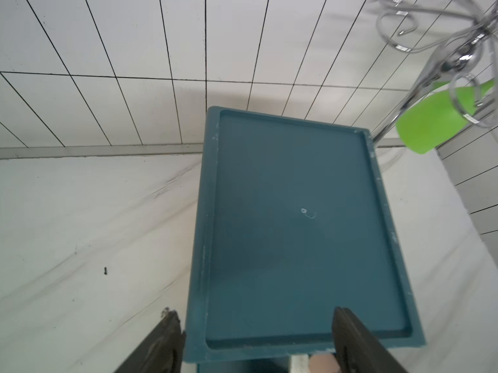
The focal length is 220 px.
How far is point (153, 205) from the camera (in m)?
0.393
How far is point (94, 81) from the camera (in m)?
0.325
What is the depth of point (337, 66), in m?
0.388
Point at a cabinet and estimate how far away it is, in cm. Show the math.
Location: (294, 219)
Edges: (258, 113), (305, 354)
Size in the image = √((305 - 258)² + (354 - 113)²) = 246 px
True size ≈ 21.7 cm
Distance = focal length × true size / size in the image = 220 × 21.7 / 246 = 19.4 cm
